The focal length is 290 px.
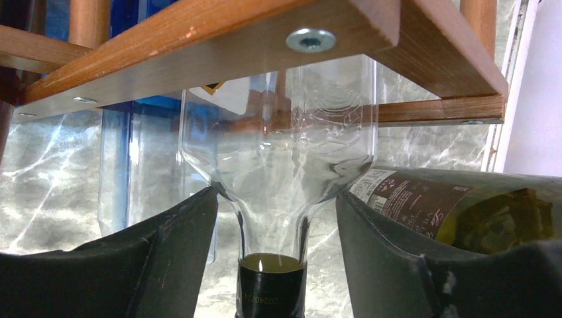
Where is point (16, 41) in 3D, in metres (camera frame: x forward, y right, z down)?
(0.088, -0.083, -0.036)

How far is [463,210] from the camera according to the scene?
10.8 cm

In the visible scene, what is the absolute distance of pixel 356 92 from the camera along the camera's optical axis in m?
0.108

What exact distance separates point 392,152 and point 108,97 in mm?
240

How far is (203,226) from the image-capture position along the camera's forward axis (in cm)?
12.2

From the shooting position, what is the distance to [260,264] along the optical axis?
11.5 cm

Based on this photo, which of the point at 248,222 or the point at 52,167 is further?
the point at 52,167

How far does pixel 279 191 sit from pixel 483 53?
0.078 metres

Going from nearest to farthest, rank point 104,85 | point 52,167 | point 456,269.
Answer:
1. point 456,269
2. point 104,85
3. point 52,167

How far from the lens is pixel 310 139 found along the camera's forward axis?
0.104 meters

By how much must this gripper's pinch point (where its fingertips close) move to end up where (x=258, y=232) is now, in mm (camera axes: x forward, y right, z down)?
(-35, -5, 11)

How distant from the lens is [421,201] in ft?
0.437

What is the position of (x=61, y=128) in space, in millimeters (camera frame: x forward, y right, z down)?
(256, -202, -26)

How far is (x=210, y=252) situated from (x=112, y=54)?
22.7 cm

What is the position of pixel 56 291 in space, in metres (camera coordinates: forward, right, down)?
(0.050, -0.040, 0.023)

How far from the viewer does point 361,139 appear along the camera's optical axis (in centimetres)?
11.1

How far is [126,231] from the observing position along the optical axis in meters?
0.088

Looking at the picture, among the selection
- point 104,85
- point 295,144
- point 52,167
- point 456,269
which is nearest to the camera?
point 456,269

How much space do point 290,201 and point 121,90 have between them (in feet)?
0.223

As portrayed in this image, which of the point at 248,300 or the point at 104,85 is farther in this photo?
the point at 248,300

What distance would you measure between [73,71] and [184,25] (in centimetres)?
6.1

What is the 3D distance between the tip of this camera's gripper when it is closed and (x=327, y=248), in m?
0.145

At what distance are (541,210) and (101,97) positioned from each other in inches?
5.82

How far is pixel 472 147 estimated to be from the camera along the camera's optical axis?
0.280 meters

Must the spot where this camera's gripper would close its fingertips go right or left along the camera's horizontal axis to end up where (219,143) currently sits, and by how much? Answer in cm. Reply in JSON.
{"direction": "left", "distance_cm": 1.9}

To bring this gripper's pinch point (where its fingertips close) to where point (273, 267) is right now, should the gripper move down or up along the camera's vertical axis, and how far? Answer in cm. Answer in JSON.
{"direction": "down", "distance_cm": 2.5}
